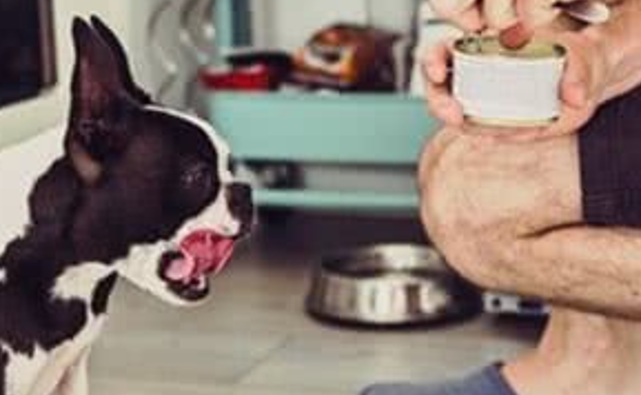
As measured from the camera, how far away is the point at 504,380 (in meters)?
1.86

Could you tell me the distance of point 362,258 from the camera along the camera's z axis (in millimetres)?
2465

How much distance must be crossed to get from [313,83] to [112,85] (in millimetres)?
1242

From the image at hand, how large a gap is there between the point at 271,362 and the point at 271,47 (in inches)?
33.8

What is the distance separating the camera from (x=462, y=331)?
2.25 metres

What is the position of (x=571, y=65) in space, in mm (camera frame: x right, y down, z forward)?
(233, -122, 1532)

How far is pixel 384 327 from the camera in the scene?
227cm

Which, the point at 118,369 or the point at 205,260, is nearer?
the point at 205,260

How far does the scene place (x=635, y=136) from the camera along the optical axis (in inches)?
63.0

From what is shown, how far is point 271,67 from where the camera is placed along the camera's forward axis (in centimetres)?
255

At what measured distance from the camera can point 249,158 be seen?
2.51m

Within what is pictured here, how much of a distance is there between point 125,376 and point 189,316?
0.28 meters

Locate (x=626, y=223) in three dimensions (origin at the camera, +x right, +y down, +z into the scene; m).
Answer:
(0.30, 0.03, 1.62)

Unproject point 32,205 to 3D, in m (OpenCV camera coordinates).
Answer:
(-0.24, 0.01, 1.35)

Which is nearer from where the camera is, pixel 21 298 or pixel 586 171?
pixel 21 298

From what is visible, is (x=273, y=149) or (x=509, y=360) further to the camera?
(x=273, y=149)

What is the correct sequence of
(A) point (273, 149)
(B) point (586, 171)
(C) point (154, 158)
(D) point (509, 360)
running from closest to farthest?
1. (C) point (154, 158)
2. (B) point (586, 171)
3. (D) point (509, 360)
4. (A) point (273, 149)

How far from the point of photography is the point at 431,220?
1.74 m

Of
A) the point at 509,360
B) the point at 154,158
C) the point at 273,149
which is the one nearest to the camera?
the point at 154,158

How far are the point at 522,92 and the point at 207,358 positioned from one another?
3.05 feet

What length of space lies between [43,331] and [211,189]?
0.62 feet

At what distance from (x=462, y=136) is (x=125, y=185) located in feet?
1.65

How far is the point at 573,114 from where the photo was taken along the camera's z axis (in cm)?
155
